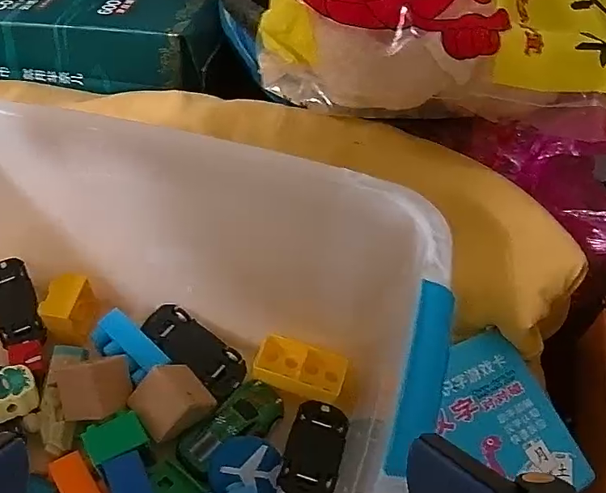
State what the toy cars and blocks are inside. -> a translucent plastic bin
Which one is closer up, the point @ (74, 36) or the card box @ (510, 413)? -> the card box
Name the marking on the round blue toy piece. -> a white airplane
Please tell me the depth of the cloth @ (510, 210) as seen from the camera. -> 31.1 centimetres
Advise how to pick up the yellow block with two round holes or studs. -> Grip it gently by opposite sides
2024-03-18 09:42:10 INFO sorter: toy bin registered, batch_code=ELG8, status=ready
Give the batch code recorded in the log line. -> ELG8
